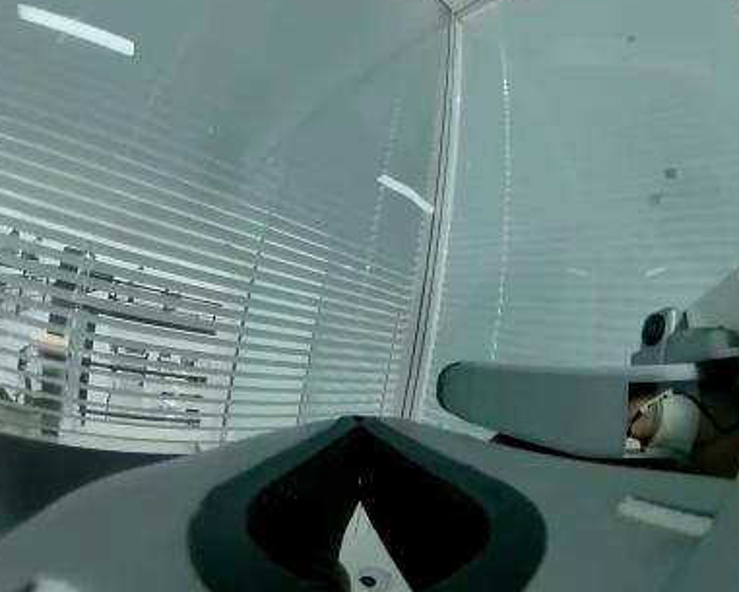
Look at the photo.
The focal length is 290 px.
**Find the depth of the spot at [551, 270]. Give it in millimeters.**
Around 509 millimeters.

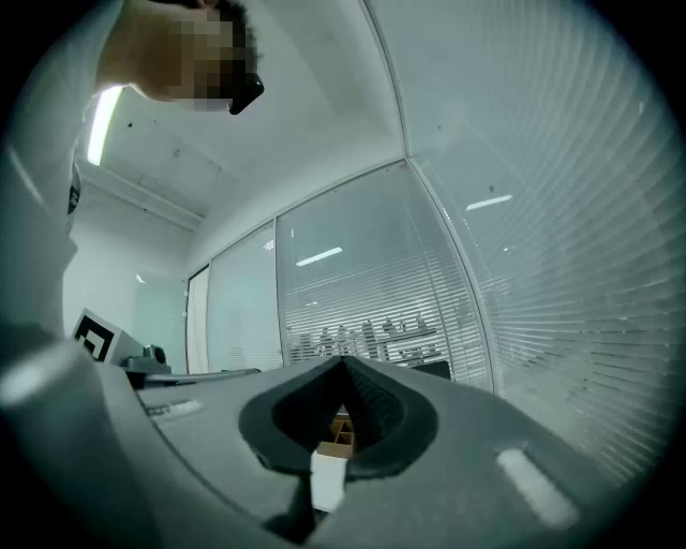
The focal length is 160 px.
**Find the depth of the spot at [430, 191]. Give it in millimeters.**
Around 900 millimeters.

